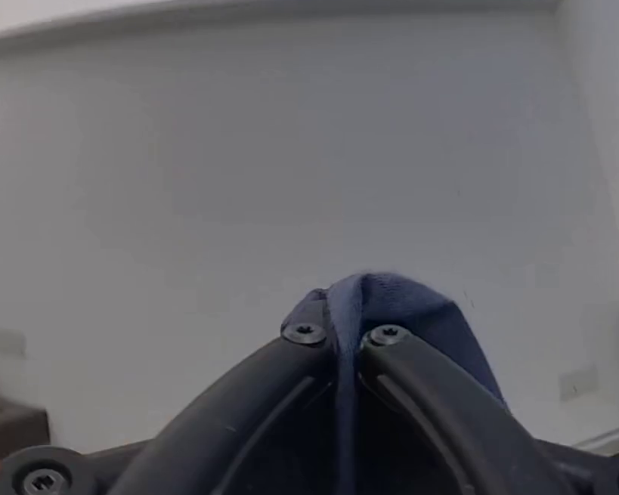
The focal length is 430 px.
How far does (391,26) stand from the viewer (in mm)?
1617

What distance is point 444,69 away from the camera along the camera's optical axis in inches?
62.31

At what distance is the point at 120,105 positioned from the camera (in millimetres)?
1637

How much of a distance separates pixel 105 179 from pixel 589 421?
2.10 metres

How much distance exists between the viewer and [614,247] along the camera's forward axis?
1.46m

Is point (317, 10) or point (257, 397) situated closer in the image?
point (257, 397)

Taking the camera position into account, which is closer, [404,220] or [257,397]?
[257,397]

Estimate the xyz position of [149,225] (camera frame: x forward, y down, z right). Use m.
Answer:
(1.570, -0.060, -0.602)

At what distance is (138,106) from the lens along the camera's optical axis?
1632 millimetres

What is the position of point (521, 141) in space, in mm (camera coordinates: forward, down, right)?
(1530, -384, 843)

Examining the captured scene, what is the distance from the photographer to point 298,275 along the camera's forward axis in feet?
5.00

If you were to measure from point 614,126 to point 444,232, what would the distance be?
0.82 meters

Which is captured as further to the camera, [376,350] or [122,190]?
[122,190]

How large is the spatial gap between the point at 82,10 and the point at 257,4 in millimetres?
848

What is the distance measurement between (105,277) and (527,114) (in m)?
1.79

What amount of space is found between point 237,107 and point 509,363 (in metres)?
1.41

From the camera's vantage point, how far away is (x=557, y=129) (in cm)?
152.6

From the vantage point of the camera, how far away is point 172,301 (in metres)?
1.53

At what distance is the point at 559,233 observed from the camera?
1.48 metres

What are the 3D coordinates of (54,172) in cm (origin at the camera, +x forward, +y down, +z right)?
(161.6, -24.9, -108.4)

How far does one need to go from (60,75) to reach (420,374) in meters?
2.12
